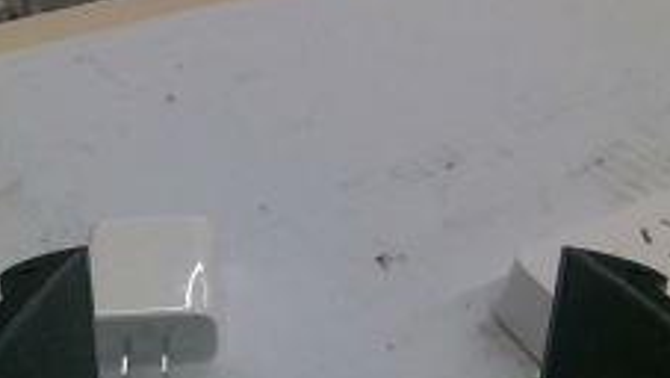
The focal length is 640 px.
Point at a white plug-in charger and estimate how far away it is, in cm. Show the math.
Pixel: (149, 255)
Endpoints: (148, 220), (158, 364)
Apparent size = sqrt((158 - 148)**2 + (364 - 220)**2) = 144 px
True size ~ 5.2 cm
Depth = focal length * true size / apparent size = 640 * 5.2 / 144 = 23.1 cm
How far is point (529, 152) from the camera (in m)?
0.32
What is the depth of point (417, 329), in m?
0.24
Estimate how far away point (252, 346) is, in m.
0.23
